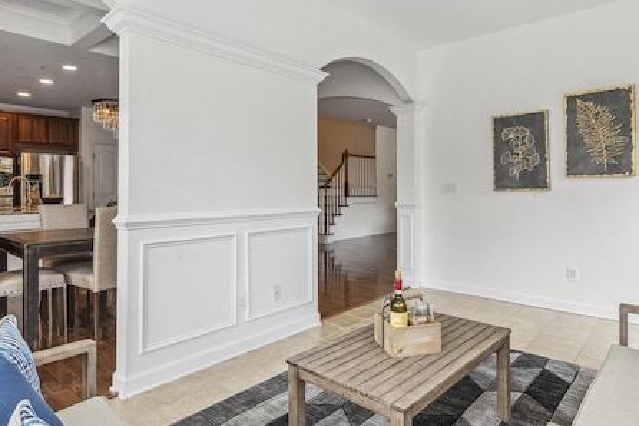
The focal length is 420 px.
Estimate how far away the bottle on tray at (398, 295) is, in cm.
180.8
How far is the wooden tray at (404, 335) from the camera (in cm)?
177.2
